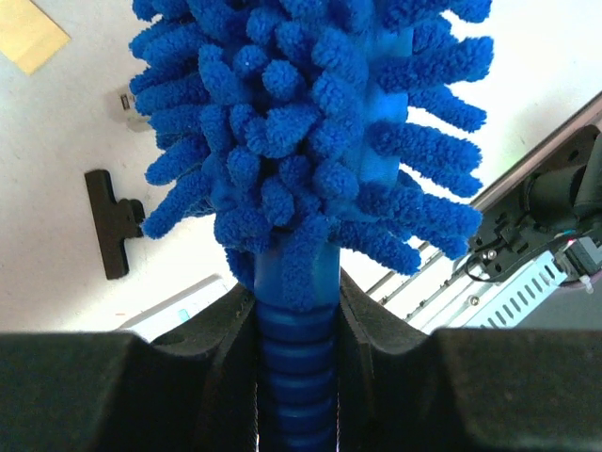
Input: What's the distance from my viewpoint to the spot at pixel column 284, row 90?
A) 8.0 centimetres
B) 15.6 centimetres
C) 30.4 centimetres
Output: A
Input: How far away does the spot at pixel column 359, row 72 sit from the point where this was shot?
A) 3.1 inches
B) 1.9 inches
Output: A
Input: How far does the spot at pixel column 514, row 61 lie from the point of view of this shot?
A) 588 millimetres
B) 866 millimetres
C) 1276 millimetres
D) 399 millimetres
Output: D
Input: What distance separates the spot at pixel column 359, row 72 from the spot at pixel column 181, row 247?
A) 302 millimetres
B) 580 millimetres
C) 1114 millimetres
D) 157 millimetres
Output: A
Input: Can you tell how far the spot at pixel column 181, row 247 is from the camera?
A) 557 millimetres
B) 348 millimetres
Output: B
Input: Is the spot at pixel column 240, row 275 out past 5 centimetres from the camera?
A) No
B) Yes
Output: B
